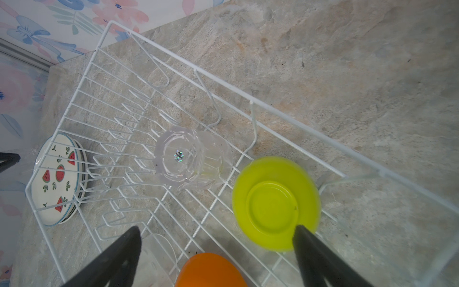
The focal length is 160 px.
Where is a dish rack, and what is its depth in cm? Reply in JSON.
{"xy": [126, 104], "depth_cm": 39.0}
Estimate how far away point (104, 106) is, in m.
0.429
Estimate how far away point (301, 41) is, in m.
0.261
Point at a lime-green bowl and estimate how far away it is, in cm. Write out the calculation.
Position in the image: (276, 199)
Edges: (241, 228), (309, 177)
Span in the image = sqrt((309 - 241)^2 + (228 - 177)^2) = 85 px
Real span: about 9.7 cm
Depth = focal length * real span / span in the image = 160 * 9.7 / 85 = 18.3 cm
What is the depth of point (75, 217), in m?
0.408
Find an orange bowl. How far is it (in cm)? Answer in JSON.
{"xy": [208, 270], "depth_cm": 21.1}
